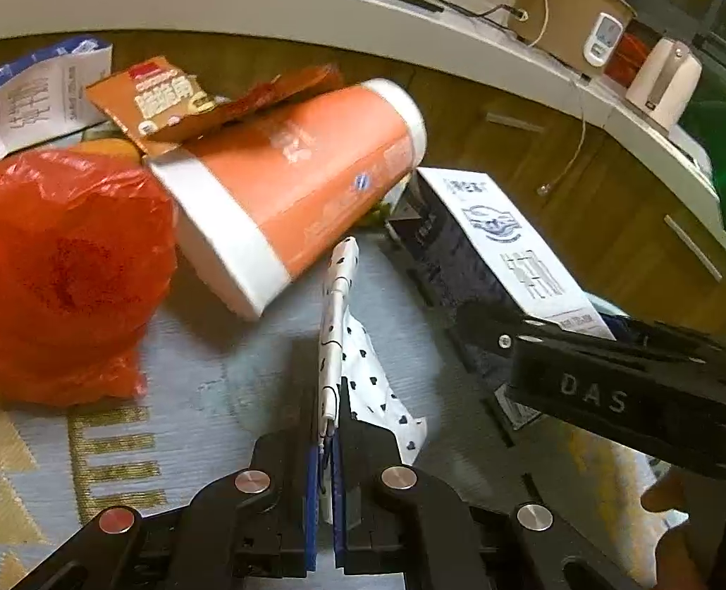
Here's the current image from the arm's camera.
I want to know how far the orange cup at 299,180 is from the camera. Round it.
around 15 cm

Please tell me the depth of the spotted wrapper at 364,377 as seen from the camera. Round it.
around 15 cm

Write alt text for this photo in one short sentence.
A black gripper holds a spotted white wrapper in front of a tipped-over container, a plastic bag and a box, with a counter behind.

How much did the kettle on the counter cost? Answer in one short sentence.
I can't tell the kettle's price from this photo.

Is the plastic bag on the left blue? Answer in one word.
No

